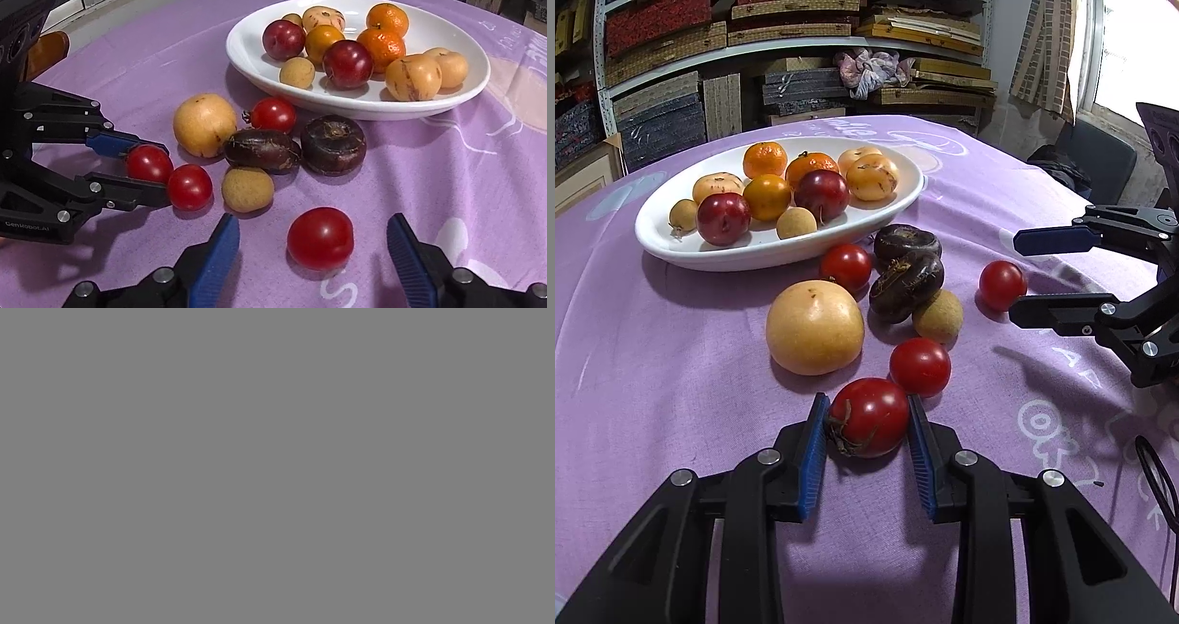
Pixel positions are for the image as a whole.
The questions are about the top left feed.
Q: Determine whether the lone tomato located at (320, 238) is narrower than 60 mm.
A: yes
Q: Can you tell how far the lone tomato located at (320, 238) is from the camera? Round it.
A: The camera is 12 cm from the lone tomato located at (320, 238).
